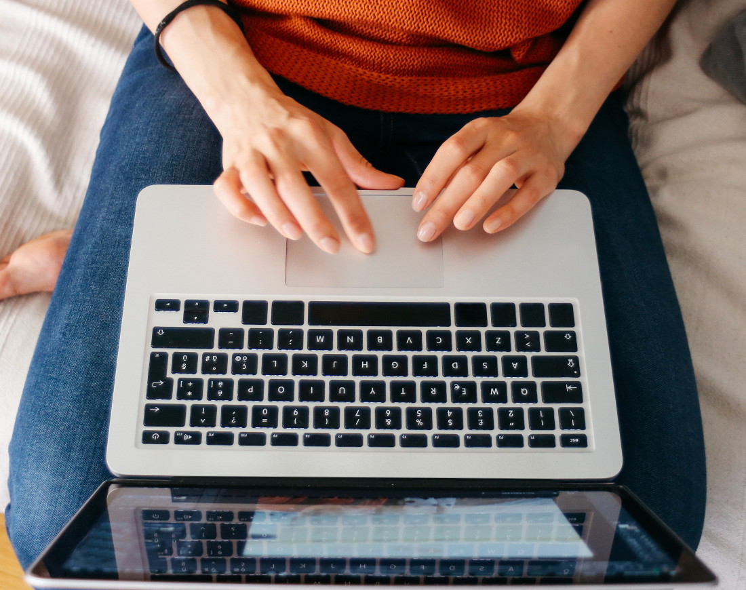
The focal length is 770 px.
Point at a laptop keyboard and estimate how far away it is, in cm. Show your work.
Position in the image: (365, 374)
Edges: (146, 370), (582, 378)
Apparent span = √((582 - 146)² + (378 - 370)²) = 436 px
True span ≈ 27.3 cm
Depth = focal length × true span / apparent span = 770 × 27.3 / 436 = 48.2 cm
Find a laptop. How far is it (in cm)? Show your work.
Position in the image: (361, 410)
Edges: (116, 405), (617, 426)
Apparent span = √((617 - 116)² + (426 - 405)²) = 501 px
True span ≈ 31.0 cm
Depth = focal length × true span / apparent span = 770 × 31.0 / 501 = 47.6 cm
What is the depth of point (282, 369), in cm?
48.2
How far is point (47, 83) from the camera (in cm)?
71.6
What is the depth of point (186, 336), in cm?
48.6
